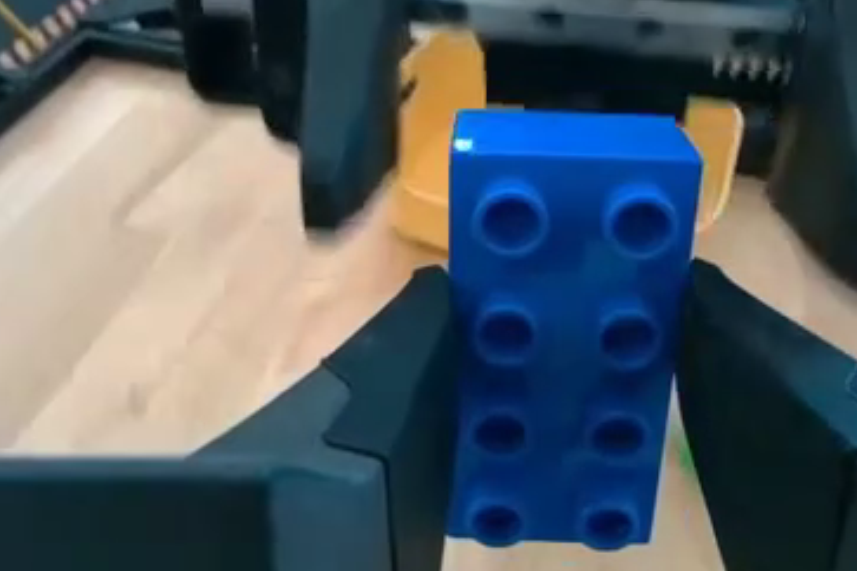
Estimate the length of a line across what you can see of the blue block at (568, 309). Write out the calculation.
Actual size ≈ 6.2 cm
Edges: (559, 542), (577, 115)
Size in pixels = √((577 - 559)² + (542 - 115)²) = 427 px
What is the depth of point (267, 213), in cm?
47.7
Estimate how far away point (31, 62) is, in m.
0.55
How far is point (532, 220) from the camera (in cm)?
9.8
